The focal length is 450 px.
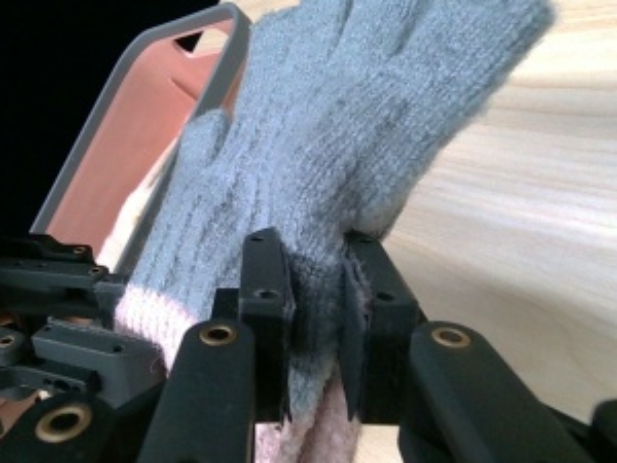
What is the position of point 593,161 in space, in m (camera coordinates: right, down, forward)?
(0.126, -0.031, 0.213)

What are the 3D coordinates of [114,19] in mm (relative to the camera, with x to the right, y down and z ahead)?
(-400, -437, 878)

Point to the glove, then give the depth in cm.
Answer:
(311, 190), 9.9 cm

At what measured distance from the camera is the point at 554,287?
0.662ft

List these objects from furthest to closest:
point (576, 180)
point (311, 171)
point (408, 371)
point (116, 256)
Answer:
point (116, 256) → point (576, 180) → point (311, 171) → point (408, 371)

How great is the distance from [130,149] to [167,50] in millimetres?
101

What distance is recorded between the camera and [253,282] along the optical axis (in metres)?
0.078

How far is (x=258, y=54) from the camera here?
16.2 centimetres

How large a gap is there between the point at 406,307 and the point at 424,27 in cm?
6.2

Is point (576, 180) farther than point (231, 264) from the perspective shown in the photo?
Yes

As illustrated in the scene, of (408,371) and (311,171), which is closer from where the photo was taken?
(408,371)

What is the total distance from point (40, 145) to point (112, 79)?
2.033ft

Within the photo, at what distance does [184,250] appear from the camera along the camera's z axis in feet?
0.430

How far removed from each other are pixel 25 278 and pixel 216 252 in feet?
0.327

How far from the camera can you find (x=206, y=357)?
6.1cm

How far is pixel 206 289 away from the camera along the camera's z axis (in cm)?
11.6

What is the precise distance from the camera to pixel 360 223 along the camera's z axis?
0.325 ft

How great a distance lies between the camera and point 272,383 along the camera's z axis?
0.075m
